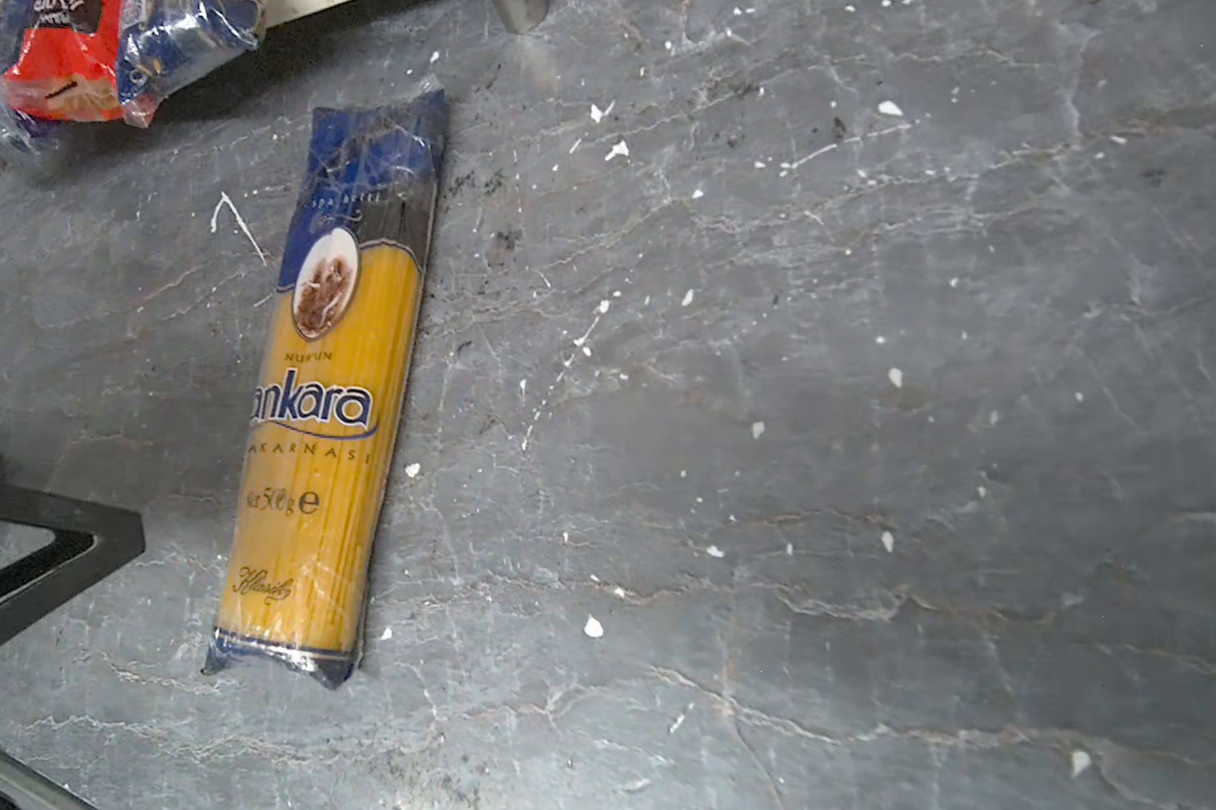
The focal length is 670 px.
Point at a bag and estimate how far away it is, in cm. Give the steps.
Pixel: (329, 395)
Edges: (282, 660), (380, 109)
Apparent size = √((380 − 282)² + (660 − 109)²) = 560 px
Physical size ≈ 25.7 cm
Depth = focal length × physical size / apparent size = 670 × 25.7 / 560 = 30.7 cm
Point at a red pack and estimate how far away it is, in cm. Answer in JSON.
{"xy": [62, 83], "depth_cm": 33.9}
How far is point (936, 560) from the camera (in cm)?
22.9
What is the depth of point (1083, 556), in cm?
21.4
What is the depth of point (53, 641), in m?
0.393
